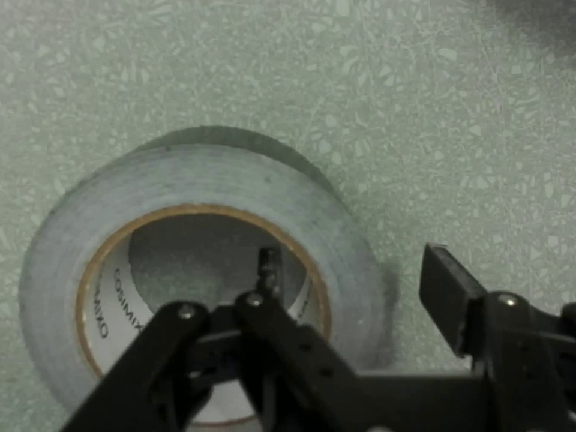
Estimate depth: the tape at (207, 174).

123 millimeters

Estimate depth: the surface at (59, 249).

128 millimeters

Estimate depth: the surface at (301, 134).

174 millimeters

Estimate depth: the surface at (544, 30).

168 millimeters

Estimate depth: the surface at (545, 411).

77 millimeters

Estimate depth: the surface at (298, 137).

175 millimeters

